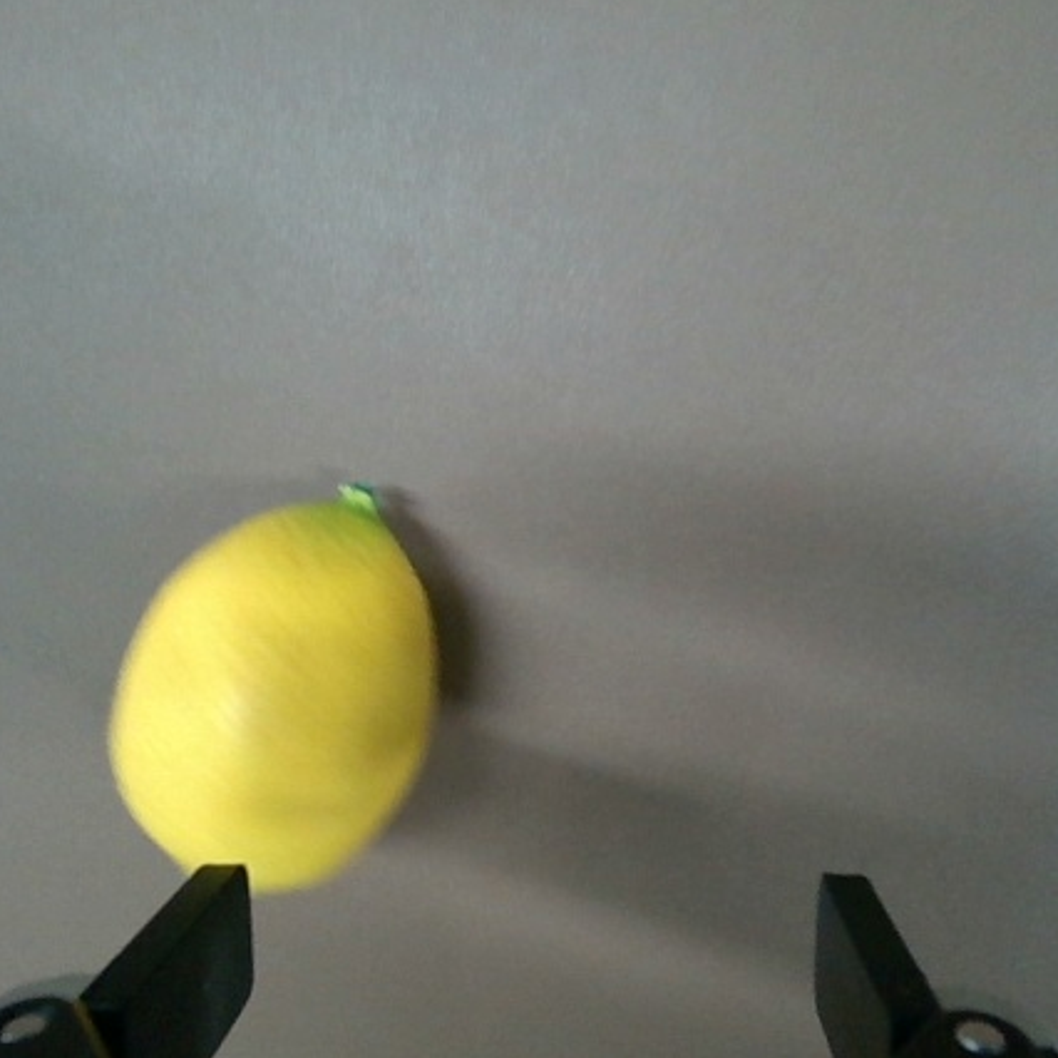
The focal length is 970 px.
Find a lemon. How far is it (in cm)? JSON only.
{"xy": [276, 691], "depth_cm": 19.4}
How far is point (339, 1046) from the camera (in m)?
0.270
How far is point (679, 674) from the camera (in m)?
0.242
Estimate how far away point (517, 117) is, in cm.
22.0
